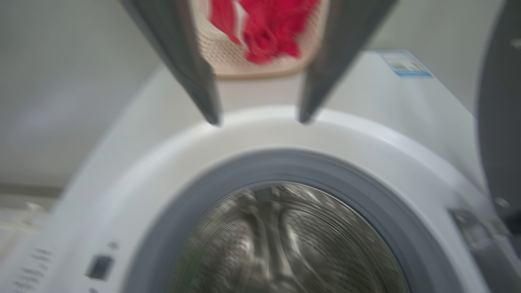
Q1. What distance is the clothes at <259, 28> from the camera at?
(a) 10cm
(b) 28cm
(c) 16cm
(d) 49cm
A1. b

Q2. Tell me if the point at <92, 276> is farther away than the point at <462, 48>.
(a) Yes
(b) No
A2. b

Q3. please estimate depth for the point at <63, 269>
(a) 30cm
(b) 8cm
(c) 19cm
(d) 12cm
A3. c

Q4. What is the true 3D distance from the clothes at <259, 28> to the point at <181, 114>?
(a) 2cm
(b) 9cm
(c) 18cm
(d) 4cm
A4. c

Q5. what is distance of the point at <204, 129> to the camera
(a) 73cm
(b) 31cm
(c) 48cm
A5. b

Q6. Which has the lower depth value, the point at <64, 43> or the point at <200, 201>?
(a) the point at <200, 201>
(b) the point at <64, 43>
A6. a

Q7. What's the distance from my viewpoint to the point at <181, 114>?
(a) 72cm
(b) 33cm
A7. b

